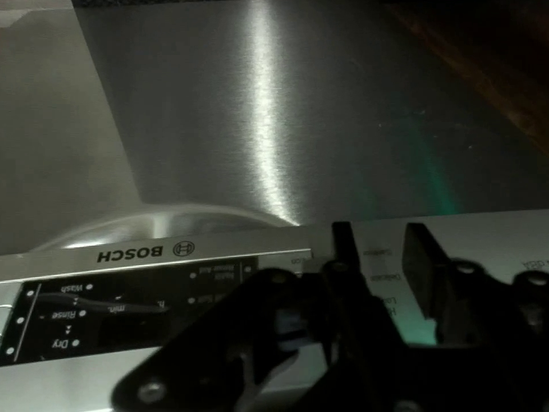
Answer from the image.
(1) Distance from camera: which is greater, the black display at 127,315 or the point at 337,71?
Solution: point at 337,71
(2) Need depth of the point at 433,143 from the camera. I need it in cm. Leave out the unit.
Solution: 33.7
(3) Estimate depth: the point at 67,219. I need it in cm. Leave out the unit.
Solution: 28.8
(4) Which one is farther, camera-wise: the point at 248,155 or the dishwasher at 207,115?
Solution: dishwasher at 207,115
